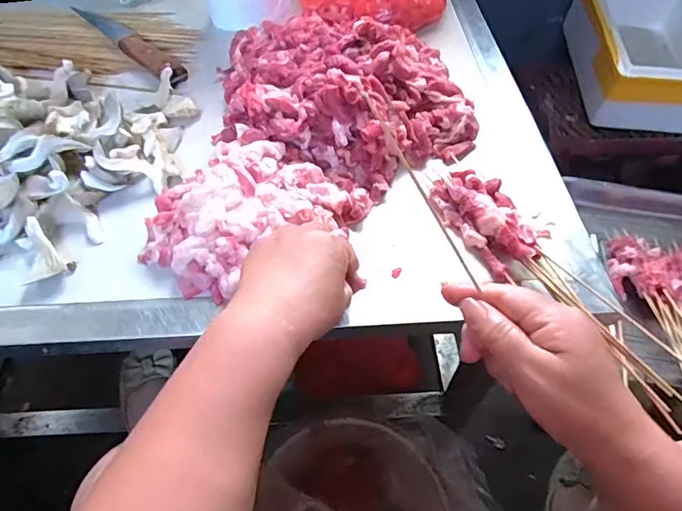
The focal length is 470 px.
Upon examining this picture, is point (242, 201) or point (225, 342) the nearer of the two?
point (225, 342)

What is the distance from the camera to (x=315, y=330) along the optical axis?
305 millimetres

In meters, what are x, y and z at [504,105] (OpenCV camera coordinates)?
(0.211, -0.194, 0.605)

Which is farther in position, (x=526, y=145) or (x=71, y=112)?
(x=526, y=145)

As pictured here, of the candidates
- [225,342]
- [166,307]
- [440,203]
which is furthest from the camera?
[440,203]

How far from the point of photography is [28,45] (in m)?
0.623

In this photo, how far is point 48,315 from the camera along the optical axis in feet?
1.286

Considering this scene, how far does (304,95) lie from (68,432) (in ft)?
2.020

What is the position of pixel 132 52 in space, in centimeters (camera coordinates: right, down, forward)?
(-26.8, -26.1, 60.0)

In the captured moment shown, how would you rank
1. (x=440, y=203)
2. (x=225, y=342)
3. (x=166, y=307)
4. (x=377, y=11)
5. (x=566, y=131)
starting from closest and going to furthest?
1. (x=225, y=342)
2. (x=166, y=307)
3. (x=440, y=203)
4. (x=377, y=11)
5. (x=566, y=131)

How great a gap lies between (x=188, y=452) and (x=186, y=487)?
0.66 inches

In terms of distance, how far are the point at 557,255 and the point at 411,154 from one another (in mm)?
201

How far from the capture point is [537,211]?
0.542m

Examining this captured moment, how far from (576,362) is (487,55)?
512mm

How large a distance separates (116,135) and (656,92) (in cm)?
87.8

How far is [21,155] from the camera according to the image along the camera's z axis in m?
0.442

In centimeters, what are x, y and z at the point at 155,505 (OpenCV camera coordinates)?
(-8.8, 11.8, 21.7)

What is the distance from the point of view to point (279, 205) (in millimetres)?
432

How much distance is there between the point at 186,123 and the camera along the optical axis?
21.66 inches

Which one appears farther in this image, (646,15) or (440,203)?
(646,15)

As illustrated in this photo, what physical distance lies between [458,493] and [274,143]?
445mm

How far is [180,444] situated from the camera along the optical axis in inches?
9.39

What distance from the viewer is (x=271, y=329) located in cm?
28.5
